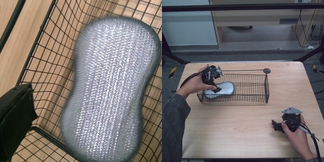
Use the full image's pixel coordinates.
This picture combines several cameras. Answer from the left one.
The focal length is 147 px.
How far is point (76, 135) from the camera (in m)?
0.17
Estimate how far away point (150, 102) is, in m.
0.17
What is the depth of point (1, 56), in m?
0.24
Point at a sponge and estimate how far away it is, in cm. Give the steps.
Position in the image: (112, 91)
Endpoints: (75, 81), (143, 97)
Apparent size = sqrt((143 - 75)^2 + (97 - 81)^2) = 70 px
Physical size: about 7.7 cm
Distance = focal length * physical size / apparent size = 147 * 7.7 / 70 = 16.2 cm
